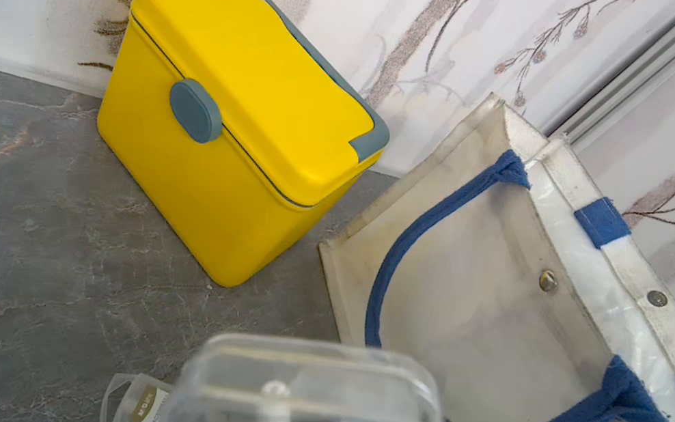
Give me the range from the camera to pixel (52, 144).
367 mm
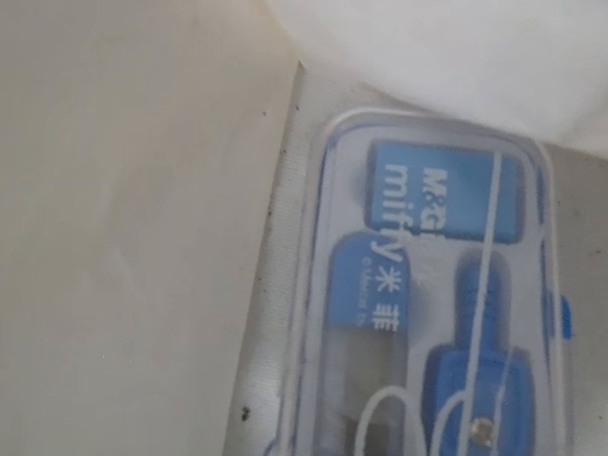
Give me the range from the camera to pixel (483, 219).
96 mm
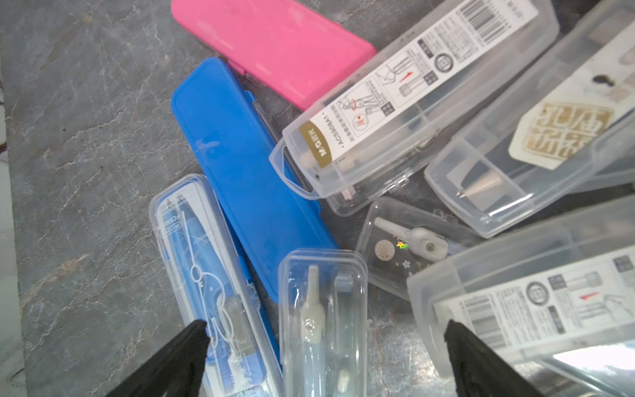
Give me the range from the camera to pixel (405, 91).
103 mm
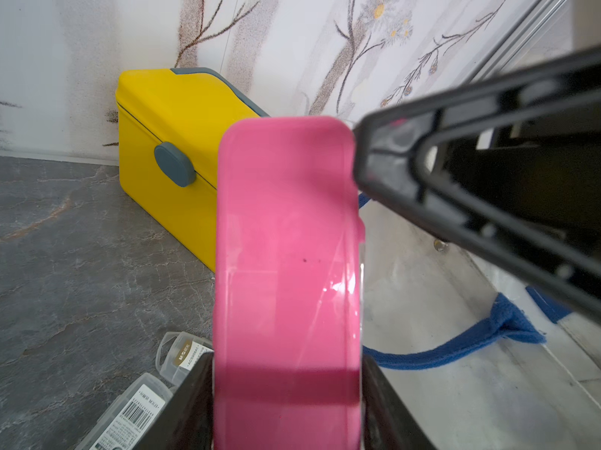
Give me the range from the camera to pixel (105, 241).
281 mm
